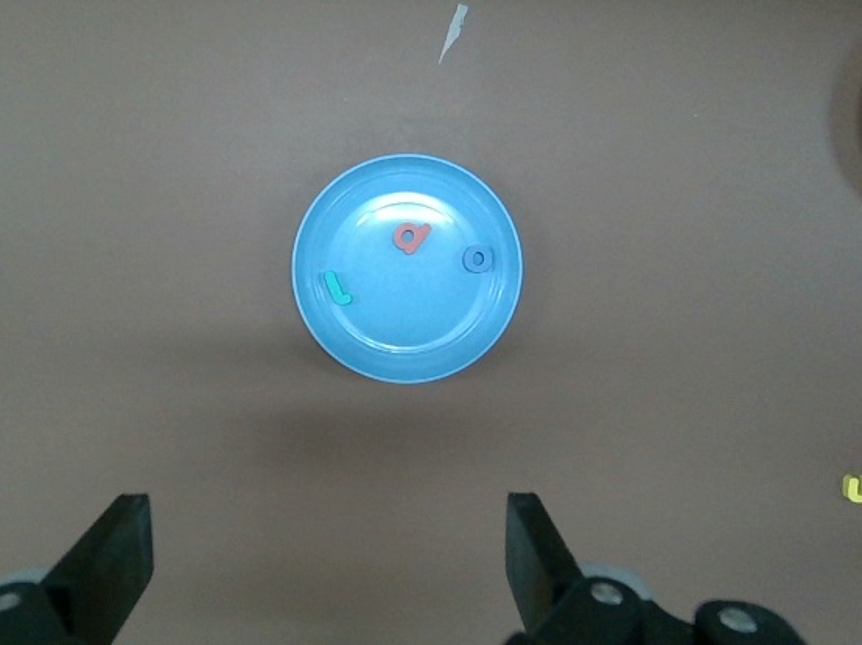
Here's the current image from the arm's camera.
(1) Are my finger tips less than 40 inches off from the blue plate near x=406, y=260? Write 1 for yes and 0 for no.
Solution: 1
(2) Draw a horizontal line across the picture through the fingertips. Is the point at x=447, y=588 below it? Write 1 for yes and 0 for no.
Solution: 1
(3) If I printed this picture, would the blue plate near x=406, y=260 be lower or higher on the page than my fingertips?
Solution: higher
